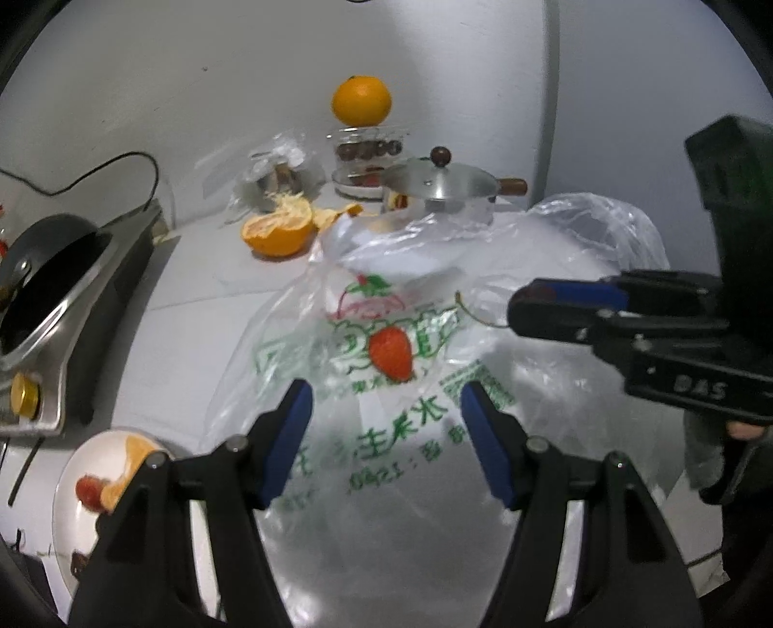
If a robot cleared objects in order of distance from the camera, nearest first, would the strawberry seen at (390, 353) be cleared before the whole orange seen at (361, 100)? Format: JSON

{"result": "yes"}

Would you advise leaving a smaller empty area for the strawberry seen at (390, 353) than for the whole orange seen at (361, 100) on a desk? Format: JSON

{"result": "yes"}

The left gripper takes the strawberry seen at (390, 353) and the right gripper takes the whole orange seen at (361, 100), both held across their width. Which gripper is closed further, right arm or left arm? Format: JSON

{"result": "left arm"}

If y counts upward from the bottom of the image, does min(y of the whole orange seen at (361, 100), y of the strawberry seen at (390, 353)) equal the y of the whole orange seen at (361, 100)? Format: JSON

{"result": "no"}

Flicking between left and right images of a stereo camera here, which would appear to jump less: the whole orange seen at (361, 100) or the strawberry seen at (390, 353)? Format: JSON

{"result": "the whole orange"}

